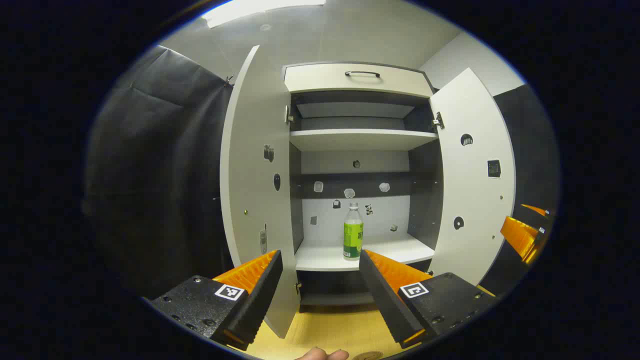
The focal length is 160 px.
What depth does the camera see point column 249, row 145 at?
approximately 20.8 centimeters
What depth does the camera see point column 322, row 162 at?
approximately 65.8 centimeters
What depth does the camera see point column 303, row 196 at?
approximately 65.9 centimeters
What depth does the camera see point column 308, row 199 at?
approximately 65.8 centimeters
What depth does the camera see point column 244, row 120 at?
approximately 18.7 centimeters
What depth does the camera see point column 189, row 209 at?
approximately 48.1 centimeters
